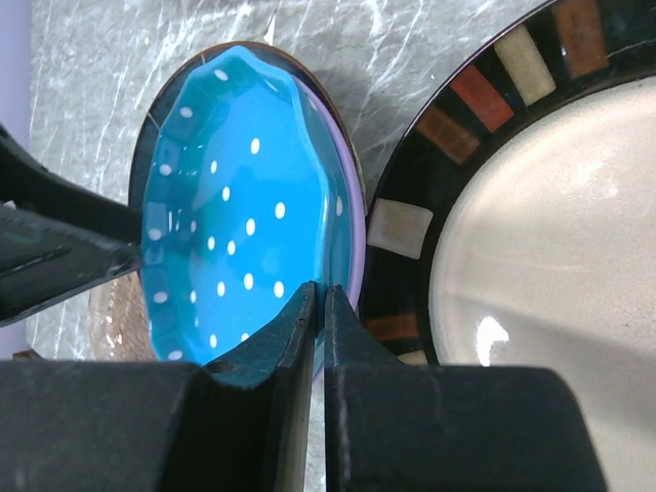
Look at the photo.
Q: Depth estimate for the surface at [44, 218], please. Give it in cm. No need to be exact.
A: Its depth is about 21cm.
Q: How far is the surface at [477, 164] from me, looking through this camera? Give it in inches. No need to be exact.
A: The depth is 8in.
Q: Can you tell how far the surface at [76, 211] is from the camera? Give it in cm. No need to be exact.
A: Estimated at 27cm.
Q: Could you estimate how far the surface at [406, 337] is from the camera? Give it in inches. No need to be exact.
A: About 7in from the camera.
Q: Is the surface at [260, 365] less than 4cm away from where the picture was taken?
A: No.
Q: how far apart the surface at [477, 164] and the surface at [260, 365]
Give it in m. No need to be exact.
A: Around 0.16m, point to point.
